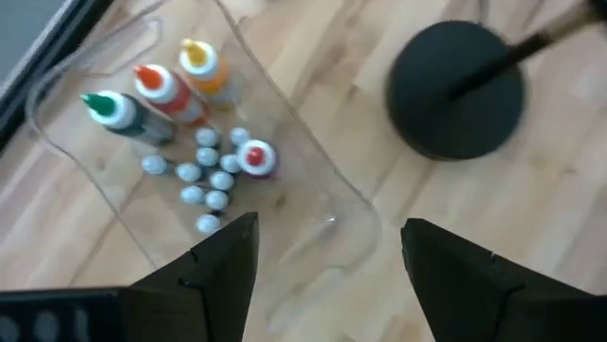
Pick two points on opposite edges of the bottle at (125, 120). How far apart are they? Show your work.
Physical span ≈ 3.3 cm
Edges: (121, 135), (133, 98)
Span in the image = √((133 - 121)² + (135 - 98)²) = 39 px
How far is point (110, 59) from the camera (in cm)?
33.5
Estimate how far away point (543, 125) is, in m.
0.356
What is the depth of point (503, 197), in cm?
34.9
